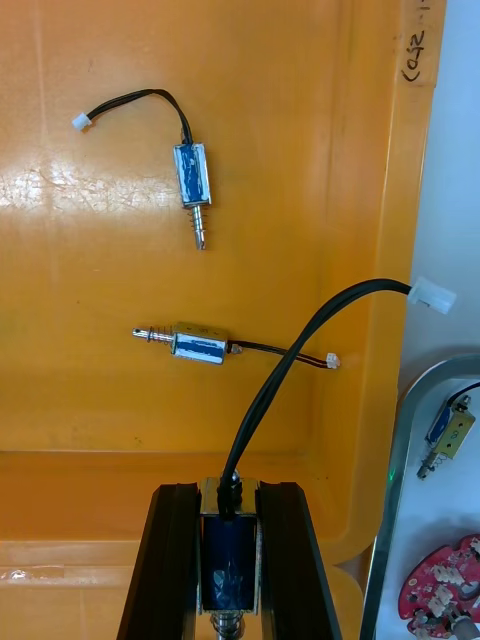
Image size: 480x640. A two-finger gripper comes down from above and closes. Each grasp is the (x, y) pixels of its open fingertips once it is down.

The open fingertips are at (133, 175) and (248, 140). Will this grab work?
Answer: Yes

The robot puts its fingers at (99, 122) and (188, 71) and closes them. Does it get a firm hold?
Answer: No

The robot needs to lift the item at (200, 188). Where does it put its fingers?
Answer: [[156, 177], [228, 156]]

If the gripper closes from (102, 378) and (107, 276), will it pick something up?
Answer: No

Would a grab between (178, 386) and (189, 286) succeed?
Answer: Yes

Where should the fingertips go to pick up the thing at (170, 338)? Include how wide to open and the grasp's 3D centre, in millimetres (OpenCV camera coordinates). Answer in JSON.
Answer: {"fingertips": [[174, 369], [187, 303]], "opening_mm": 40, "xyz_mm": [-29, 15, 227]}

